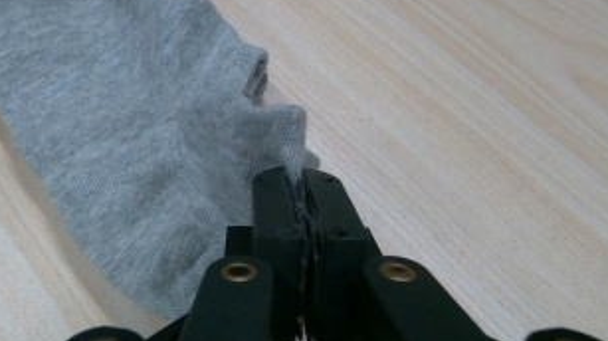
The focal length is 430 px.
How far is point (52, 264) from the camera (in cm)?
13.0
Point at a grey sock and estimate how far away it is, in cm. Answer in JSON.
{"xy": [123, 78], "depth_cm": 14.9}
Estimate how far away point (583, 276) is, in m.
0.138
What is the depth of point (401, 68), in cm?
16.9
